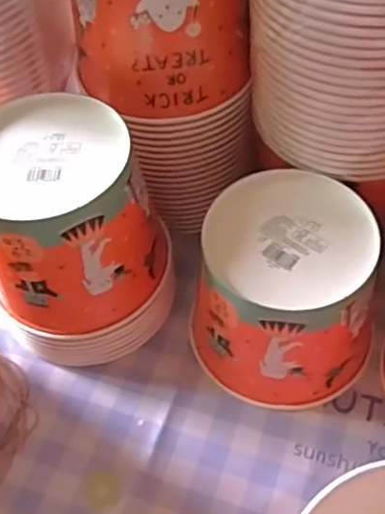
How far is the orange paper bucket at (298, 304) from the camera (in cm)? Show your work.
Edge pixels: (286, 169), (286, 409)
True size ≈ 19.6 cm
Size in pixels = 409 − 169 = 240 px
Focal length ≈ 620 px
Distance = focal length × true size ÷ size in pixels = 620 × 19.6 ÷ 240 = 50.6 cm
